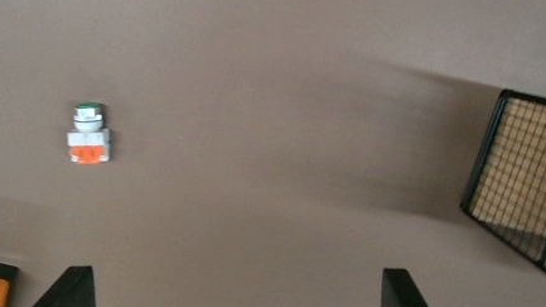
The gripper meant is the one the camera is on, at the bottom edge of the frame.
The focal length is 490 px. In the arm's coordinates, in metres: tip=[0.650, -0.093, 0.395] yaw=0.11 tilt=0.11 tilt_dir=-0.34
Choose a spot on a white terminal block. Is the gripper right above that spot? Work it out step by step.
White terminal block: pixel (90, 139)
Where the gripper would land: (225, 119)
Error right in the image ≈ -0.145 m
Error up in the image ≈ -0.013 m
Image right, in the arm's axes = (cos(yaw), sin(yaw)) = (cos(0.11), sin(0.11)) = (0.994, 0.110)
Image up, in the arm's axes = (-sin(yaw), cos(yaw)) = (-0.110, 0.994)
Move = error right × image right + error up × image up = -0.145 × (0.994, 0.110) + (-0.013) × (-0.110, 0.994) = (-0.143, -0.029) m
Goal = tip + move = (0.650, -0.093) + (-0.143, -0.029) = (0.507, -0.122) m
Distance to move = √((-0.143)² + (-0.029)²) = 0.146 m
Lined up (within 0.02 m)? 0.146 ≥ 0.02, so no
